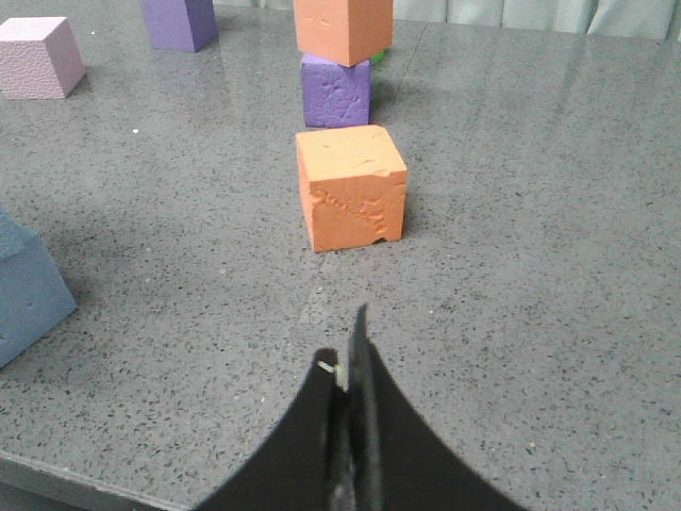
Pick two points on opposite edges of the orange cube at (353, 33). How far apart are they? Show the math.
True size: about 8.2 cm
Endpoints: (297, 33), (392, 33)
Apparent size = 392 - 297 = 95 px
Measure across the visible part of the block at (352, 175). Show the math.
True size: about 8.1 cm
Endpoints: (346, 128), (361, 245)
Apparent size = sqrt((361 - 346)^2 + (245 - 128)^2) = 118 px
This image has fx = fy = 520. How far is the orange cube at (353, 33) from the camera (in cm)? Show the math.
Distance from the camera = focal length * true size / apparent size = 520 * 8.2 / 95 = 44.9 cm
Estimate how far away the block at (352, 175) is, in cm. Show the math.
Distance from the camera = focal length * true size / apparent size = 520 * 8.1 / 118 = 35.7 cm
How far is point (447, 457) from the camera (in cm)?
7.3
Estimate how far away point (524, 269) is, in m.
0.34
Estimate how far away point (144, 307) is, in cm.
32.4
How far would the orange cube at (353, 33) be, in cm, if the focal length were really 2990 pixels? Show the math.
Distance from the camera = focal length * true size / apparent size = 2990 * 8.2 / 95 = 258.1 cm
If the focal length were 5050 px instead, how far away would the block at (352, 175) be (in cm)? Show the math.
Distance from the camera = focal length * true size / apparent size = 5050 * 8.1 / 118 = 346.7 cm
